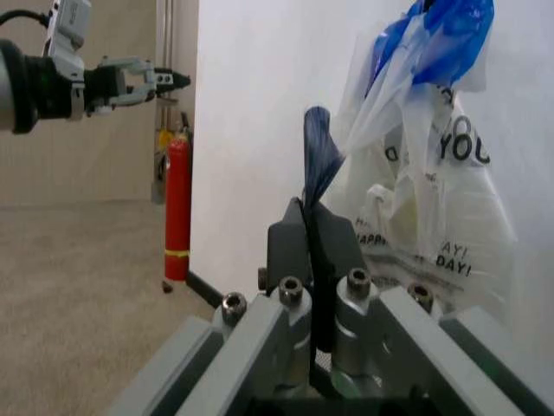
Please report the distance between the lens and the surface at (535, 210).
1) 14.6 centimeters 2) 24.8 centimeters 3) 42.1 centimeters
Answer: 3
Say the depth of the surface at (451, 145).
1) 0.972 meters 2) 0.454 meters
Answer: 2
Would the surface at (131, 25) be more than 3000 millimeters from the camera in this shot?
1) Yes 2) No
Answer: 2
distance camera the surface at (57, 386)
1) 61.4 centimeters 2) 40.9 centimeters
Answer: 1
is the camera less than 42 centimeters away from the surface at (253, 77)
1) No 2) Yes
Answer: 1
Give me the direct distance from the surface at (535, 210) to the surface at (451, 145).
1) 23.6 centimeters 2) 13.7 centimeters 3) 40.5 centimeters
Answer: 2
